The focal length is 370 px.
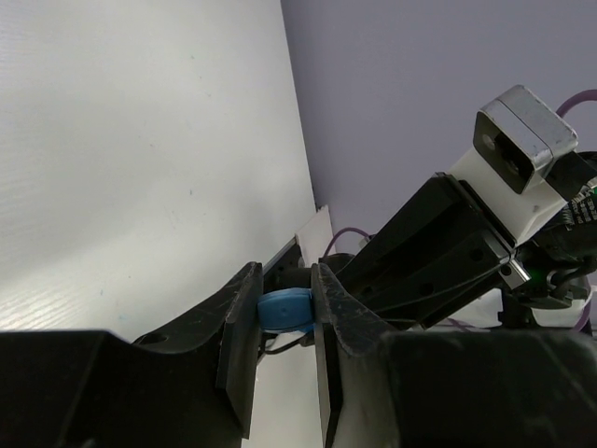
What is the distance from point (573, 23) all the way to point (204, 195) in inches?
24.16

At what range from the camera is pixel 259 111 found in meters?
0.546

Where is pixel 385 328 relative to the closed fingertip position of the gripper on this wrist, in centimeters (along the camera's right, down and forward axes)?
(2.5, 0.6, -6.8)

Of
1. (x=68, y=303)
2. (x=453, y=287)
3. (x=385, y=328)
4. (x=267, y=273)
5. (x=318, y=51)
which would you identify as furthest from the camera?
(x=318, y=51)

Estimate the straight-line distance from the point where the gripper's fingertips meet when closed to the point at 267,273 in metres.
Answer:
0.387

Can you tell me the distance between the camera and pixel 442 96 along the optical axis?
2.152 feet

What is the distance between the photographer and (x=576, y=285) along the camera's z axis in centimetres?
29.1

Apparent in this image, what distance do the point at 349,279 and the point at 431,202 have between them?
0.067 meters

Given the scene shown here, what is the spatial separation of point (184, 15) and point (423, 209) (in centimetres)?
34.8

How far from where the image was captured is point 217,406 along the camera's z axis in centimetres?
7.3

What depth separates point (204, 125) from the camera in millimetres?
419

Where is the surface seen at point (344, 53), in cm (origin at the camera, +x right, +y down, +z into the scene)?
(8.3, -33.3, 68.9)

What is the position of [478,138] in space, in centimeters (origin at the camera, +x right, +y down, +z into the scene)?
(9.8, -5.0, 20.0)

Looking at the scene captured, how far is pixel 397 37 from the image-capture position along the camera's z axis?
0.650 meters

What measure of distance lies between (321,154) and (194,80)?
0.400 meters

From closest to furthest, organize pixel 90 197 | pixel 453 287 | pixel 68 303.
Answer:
pixel 453 287 < pixel 68 303 < pixel 90 197

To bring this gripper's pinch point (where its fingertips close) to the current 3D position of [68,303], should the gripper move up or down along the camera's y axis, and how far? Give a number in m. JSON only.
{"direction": "down", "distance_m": 0.037}

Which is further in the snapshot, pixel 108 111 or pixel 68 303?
pixel 108 111

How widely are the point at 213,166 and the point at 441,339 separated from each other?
0.421 meters

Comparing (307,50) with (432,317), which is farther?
(307,50)

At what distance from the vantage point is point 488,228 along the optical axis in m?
0.199

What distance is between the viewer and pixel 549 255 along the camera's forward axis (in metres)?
0.266

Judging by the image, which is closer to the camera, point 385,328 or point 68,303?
point 385,328

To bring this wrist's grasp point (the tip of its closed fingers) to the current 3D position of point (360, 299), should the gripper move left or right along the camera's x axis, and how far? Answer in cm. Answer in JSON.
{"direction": "right", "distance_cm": 4.2}

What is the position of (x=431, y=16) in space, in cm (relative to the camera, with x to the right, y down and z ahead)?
(22.4, -36.6, 62.1)

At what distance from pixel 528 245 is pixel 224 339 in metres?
0.271

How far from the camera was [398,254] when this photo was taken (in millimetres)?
226
